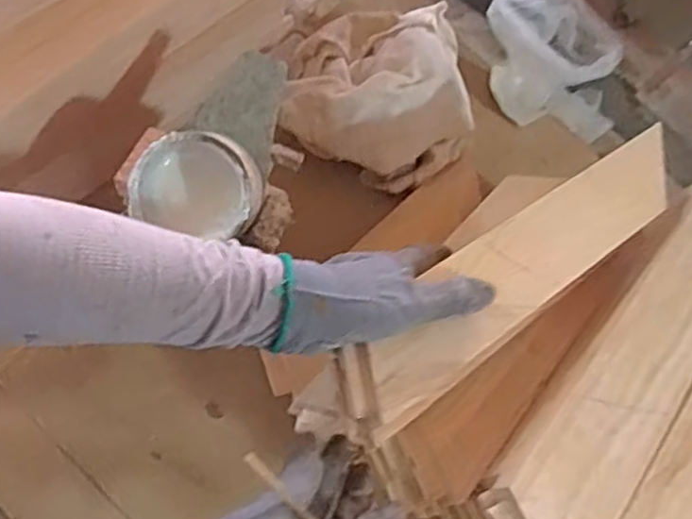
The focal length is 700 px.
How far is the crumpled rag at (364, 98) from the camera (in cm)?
66.7
